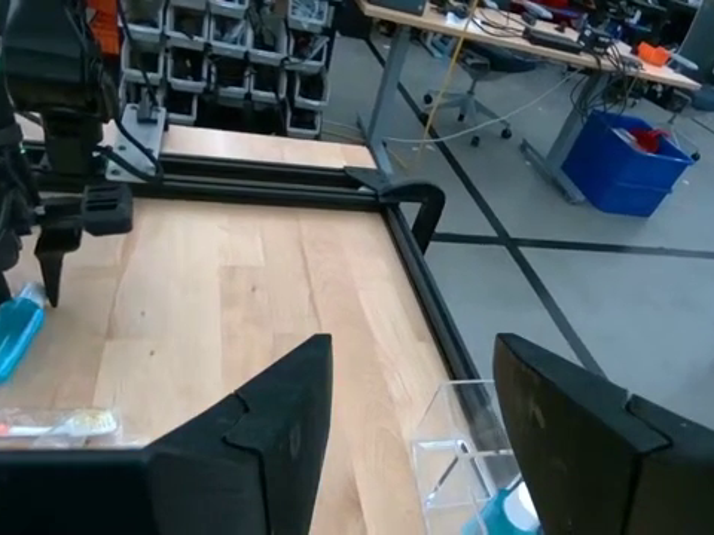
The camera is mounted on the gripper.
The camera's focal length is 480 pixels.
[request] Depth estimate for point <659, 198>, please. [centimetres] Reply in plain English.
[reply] From the viewpoint of this photo, point <659, 198> is 275.6 centimetres away.
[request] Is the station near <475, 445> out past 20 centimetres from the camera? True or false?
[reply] true
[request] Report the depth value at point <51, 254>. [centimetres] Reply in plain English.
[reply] Point <51, 254> has a depth from the camera of 36.5 centimetres.
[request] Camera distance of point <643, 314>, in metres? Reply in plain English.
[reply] The camera sees point <643, 314> at a depth of 2.092 metres.
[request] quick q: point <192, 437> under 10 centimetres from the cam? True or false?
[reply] true
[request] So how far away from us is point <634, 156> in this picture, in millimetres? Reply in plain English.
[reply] Looking through the camera, point <634, 156> is about 2541 millimetres away.
